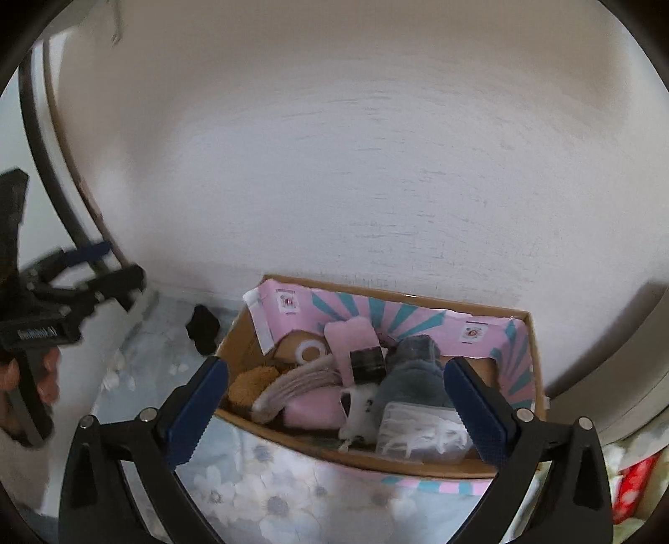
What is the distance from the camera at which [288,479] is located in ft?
0.686

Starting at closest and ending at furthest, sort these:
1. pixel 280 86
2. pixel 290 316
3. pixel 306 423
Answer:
1. pixel 280 86
2. pixel 306 423
3. pixel 290 316

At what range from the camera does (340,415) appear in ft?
0.763

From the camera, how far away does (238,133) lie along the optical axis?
0.201 m

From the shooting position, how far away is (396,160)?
185 millimetres

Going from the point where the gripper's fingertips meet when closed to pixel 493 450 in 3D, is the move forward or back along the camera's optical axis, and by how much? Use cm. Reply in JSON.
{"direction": "back", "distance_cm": 7.2}

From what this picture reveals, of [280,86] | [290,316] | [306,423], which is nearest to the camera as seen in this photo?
[280,86]

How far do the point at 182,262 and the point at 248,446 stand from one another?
11.15 inches

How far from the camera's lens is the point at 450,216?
0.202 metres

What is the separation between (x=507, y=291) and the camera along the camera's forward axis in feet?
0.766

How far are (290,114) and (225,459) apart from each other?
35.5 cm

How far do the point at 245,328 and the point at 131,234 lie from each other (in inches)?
11.38

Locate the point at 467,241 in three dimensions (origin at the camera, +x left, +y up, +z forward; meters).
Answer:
(-0.121, 0.039, 0.213)

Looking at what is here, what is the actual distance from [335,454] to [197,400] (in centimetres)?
12.8

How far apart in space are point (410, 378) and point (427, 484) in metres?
0.127

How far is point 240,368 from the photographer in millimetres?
262

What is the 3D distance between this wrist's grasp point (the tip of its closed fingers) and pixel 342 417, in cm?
14.0

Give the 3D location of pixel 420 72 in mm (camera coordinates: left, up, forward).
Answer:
(-59, 146, 128)

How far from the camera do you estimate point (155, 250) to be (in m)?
0.352

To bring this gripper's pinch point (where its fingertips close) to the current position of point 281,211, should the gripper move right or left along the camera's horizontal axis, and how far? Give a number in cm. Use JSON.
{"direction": "left", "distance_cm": 5.5}

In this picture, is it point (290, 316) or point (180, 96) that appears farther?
point (290, 316)

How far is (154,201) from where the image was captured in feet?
0.908

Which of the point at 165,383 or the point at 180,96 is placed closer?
the point at 180,96

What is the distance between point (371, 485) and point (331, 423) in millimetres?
80

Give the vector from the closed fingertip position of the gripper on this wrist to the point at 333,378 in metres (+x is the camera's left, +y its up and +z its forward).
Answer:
(0.002, -0.061, 0.126)

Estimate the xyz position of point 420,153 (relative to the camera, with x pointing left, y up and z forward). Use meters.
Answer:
(-0.066, 0.101, 0.175)
